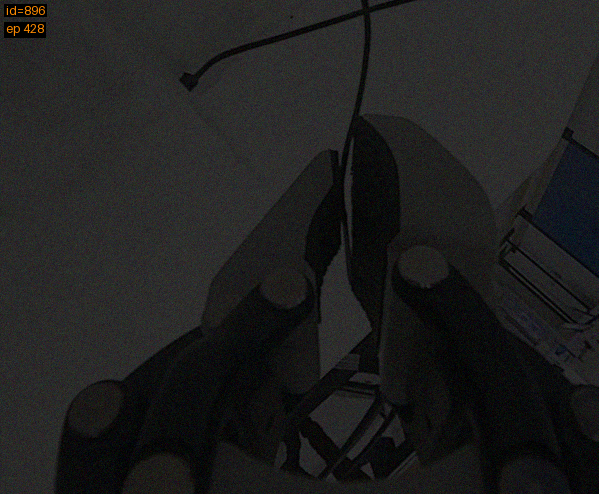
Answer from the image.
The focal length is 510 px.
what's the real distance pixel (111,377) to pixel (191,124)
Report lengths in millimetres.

147 millimetres

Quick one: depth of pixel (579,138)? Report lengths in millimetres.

3389 millimetres

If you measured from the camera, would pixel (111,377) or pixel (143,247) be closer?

Pixel (143,247)

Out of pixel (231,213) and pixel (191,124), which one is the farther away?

Pixel (231,213)

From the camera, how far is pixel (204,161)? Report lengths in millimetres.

215 millimetres

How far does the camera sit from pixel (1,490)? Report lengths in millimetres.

294 millimetres

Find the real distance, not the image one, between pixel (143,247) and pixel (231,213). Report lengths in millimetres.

43 millimetres

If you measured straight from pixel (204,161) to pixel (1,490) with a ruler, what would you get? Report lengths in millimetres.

196 millimetres

